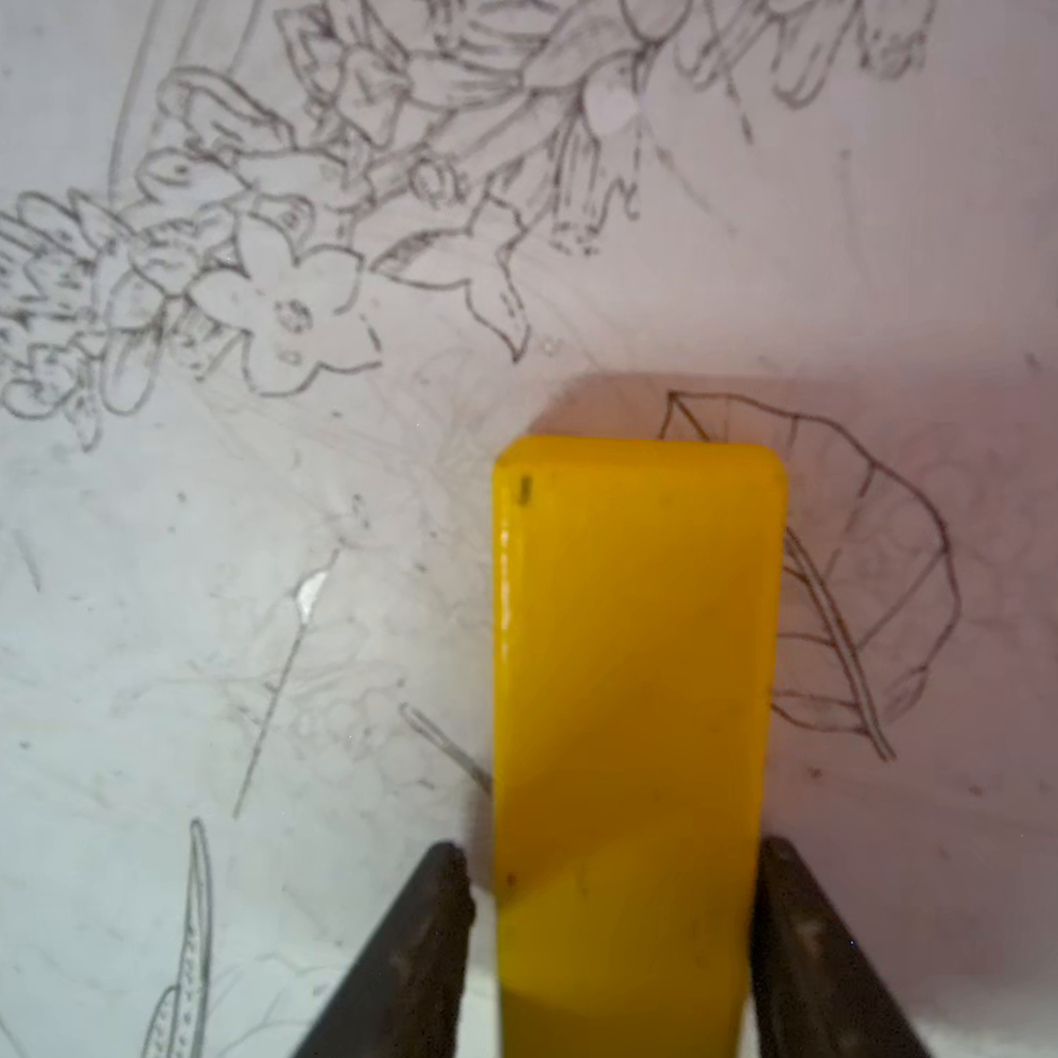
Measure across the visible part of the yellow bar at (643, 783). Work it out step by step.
Physical size ≈ 2.9 cm
Opposite edges: (494, 783), (761, 783)
Size in the image = 761 - 494 = 267 px
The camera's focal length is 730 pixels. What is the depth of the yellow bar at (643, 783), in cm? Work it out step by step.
Depth = focal length * physical size / size in the image = 730 * 2.9 / 267 = 7.9 cm
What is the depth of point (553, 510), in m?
0.074
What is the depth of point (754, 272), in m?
0.081
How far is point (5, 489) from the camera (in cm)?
9.6
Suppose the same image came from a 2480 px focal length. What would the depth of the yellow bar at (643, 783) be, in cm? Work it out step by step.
Depth = focal length * physical size / size in the image = 2480 * 2.9 / 267 = 26.9 cm
